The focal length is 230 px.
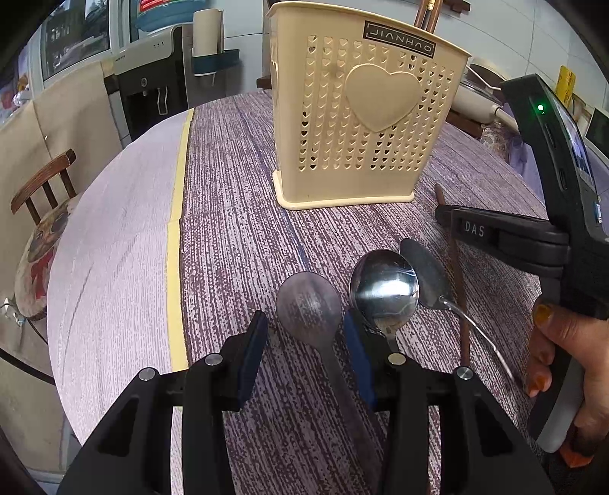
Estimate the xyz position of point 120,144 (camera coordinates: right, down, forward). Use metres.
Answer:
(-0.721, -0.435, 0.619)

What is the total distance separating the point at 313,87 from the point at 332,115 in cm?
2.4

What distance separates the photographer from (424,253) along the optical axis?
0.486 ft

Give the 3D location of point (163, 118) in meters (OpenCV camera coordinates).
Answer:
(-0.492, -0.476, 0.592)

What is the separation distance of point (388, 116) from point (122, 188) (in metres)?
0.280

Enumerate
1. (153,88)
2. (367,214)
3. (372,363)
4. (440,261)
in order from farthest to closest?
(153,88) > (367,214) > (440,261) > (372,363)

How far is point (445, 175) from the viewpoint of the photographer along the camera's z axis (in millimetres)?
250

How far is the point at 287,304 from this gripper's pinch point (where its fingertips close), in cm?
1.2

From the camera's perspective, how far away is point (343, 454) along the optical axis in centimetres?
8.4

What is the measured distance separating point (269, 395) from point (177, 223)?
5.79 inches

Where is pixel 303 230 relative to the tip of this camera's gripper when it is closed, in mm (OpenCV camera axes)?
(-1, -54, 43)

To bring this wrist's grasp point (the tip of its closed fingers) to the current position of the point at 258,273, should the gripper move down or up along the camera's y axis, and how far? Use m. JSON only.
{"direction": "up", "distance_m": 0.024}

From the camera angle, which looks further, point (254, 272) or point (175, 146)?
point (175, 146)

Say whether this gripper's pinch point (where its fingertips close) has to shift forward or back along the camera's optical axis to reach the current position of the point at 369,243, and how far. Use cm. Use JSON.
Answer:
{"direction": "forward", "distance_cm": 3.9}

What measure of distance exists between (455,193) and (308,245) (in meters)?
0.197

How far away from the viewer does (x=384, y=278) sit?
126 millimetres

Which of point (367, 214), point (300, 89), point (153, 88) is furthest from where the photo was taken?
point (153, 88)

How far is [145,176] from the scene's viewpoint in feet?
0.701

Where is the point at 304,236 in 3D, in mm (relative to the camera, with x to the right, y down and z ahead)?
(-1, -14, 170)

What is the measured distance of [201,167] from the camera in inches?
8.83

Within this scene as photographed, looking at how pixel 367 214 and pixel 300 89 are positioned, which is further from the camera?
pixel 367 214

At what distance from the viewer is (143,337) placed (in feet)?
0.371

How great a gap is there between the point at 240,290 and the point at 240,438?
0.286 ft

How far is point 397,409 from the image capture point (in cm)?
5.3

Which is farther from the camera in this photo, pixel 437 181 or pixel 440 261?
pixel 437 181

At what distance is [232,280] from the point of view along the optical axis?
0.143 m

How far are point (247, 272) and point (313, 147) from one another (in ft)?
0.312
